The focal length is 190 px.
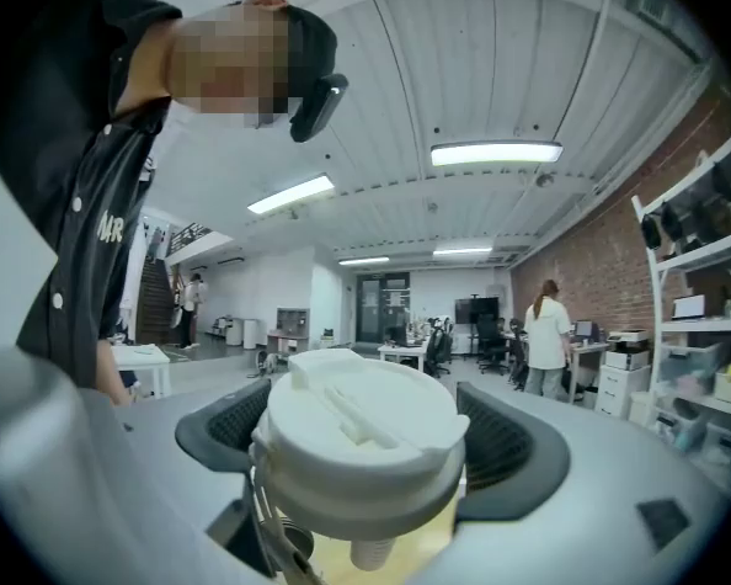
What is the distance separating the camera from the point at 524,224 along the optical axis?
2.886 metres

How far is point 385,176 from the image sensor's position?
2.181m

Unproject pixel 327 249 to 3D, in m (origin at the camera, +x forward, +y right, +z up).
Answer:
(4.789, -0.993, 1.141)

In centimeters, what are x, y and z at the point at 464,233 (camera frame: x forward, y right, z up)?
(362.1, 212.4, 126.5)

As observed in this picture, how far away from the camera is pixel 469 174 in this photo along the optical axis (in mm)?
1971

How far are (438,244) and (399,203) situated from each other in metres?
1.725

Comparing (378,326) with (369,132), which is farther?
(378,326)

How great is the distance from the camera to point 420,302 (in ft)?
17.392

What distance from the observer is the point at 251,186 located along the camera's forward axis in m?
2.191

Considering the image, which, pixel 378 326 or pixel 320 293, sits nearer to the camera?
pixel 320 293

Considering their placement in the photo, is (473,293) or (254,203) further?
(473,293)

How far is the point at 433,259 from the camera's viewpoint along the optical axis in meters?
4.652

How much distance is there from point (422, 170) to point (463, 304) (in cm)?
401.0

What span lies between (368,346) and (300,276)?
119.01 inches

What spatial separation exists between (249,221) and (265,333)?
2.708m

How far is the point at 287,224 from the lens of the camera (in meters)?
3.331

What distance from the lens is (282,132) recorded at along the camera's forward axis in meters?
1.436
